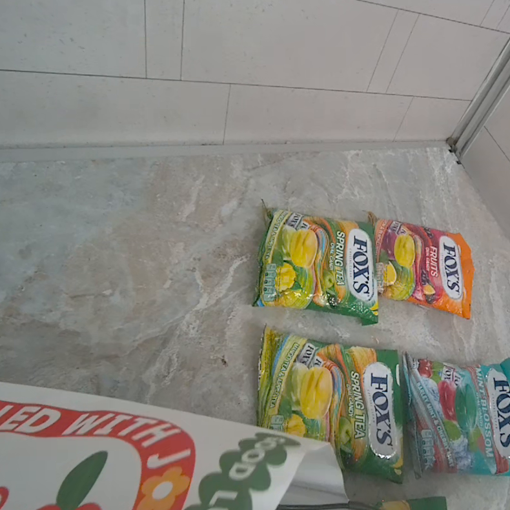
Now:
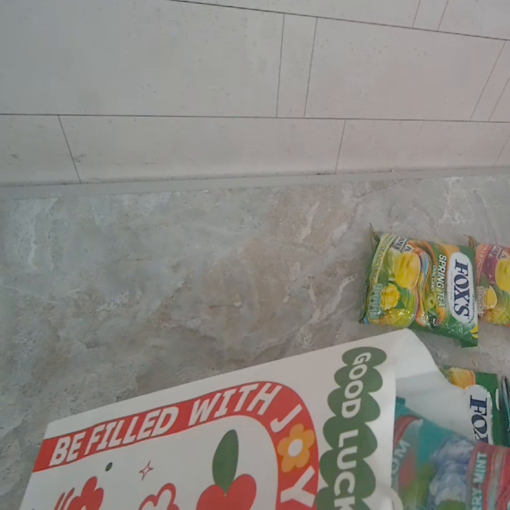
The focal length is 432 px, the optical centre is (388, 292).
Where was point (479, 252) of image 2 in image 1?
[379, 228]
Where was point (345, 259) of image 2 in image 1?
[236, 238]
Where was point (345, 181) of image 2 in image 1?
[233, 153]
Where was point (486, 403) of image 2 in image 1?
[387, 380]
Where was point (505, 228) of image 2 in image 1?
[405, 204]
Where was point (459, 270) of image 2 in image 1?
[358, 247]
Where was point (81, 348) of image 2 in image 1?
out of view
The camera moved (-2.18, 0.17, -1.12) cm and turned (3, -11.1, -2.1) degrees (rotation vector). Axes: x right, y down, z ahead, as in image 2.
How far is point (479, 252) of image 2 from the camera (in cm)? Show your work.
In image 1: (379, 228)
Lens distortion: small
With the camera's turn undone = (379, 228) rotated by (-3, 11.1, 2.1) degrees = (465, 251)
Shift in x = 465 - 479 = -14 px
Pixels from centre = 465 - 388 = 77 px
Depth = (focal length * move right - pixels from centre * move ahead) / shift = (432 * (-2.18) - 77 * (-1.12)) / (-14) = (-941.76 - (-86.24)) / (-14) = -855.52 / (-14) = 61.1 cm
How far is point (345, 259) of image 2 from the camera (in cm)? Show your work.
In image 1: (236, 238)
Lens distortion: small
With the camera's turn undone = (236, 238) rotated by (-3, 11.1, 2.1) degrees = (327, 259)
Shift in x = 327 - 345 = -18 px
Pixels from centre = 327 - 388 = -61 px
Depth = (focal length * move right - pixels from centre * move ahead) / shift = (432 * (-2.18) - (-61) * (-1.12)) / (-18) = (-941.76 - 68.32) / (-18) = -1010.08 / (-18) = 56.1 cm
